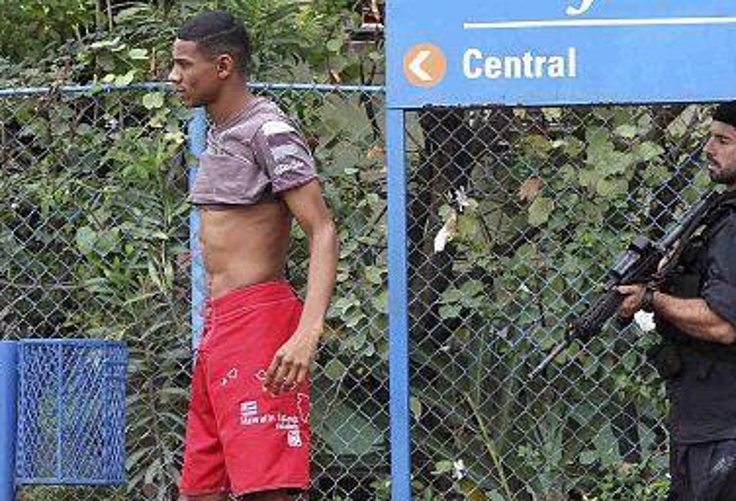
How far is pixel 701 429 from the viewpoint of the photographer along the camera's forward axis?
1376 centimetres

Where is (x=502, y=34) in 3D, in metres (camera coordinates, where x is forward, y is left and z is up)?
(13.32, -0.42, 0.68)

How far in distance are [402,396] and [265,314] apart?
147 cm

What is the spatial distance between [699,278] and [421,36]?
128 centimetres

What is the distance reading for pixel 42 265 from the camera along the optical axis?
54.7 feet

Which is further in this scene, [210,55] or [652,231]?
[652,231]

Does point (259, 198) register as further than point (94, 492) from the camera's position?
No

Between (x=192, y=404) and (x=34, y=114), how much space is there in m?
4.22

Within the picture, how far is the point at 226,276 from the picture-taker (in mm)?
12362

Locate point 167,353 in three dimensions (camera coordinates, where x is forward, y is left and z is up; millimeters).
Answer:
(16433, 775, -397)

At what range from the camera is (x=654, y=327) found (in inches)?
563

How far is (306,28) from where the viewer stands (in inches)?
686

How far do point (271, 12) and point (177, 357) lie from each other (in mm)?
1744

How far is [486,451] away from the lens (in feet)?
53.9

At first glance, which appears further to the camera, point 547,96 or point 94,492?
point 94,492

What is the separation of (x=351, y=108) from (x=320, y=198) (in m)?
4.85

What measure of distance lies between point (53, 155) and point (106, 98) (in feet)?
1.06

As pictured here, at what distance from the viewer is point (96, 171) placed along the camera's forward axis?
1667 cm

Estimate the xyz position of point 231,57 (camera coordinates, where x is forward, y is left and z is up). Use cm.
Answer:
(1245, 40, 56)

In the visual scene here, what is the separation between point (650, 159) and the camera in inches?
638

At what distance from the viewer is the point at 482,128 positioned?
16753 mm
